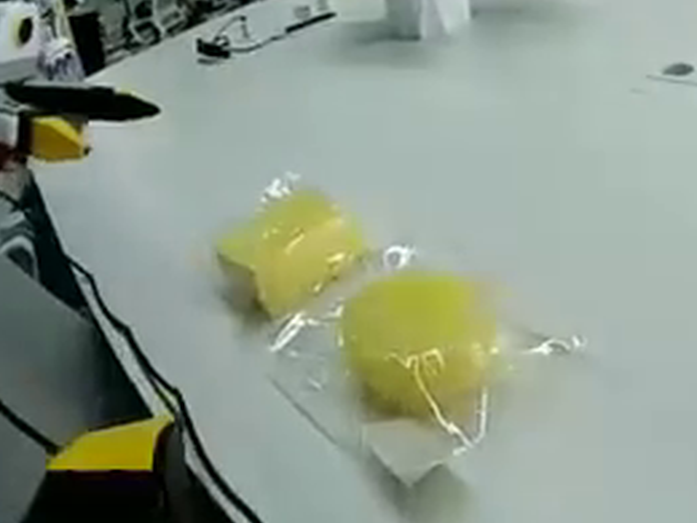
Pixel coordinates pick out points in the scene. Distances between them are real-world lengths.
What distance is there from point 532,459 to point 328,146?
1.408ft

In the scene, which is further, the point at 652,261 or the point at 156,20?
the point at 156,20

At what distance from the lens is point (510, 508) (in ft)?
0.746

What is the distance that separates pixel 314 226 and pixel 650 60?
18.21 inches

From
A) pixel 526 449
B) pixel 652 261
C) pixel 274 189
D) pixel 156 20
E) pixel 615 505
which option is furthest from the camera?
pixel 156 20

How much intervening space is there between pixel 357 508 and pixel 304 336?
0.134 meters

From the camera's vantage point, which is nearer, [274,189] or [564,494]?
[564,494]

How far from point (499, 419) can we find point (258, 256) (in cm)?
19.8

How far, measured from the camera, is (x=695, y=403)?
229 millimetres

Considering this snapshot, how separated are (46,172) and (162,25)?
16.333ft

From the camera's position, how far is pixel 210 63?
1.165 m

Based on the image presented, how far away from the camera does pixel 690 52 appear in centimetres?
55.4

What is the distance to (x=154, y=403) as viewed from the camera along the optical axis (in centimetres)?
35.5

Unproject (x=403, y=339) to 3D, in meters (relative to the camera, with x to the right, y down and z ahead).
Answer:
(0.026, 0.038, 0.278)

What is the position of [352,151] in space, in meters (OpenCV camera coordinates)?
(0.003, -0.111, 0.573)

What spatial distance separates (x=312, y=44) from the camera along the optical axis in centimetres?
103.2

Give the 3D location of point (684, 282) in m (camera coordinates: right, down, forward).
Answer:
(0.195, 0.017, 0.290)

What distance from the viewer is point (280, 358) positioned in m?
0.356

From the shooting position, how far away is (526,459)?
0.801 ft

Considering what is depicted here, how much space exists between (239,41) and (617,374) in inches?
47.52

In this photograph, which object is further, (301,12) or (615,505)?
(301,12)

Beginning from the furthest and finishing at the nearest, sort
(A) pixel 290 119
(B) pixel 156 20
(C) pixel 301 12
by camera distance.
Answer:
1. (B) pixel 156 20
2. (C) pixel 301 12
3. (A) pixel 290 119

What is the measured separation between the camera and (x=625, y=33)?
66.3cm
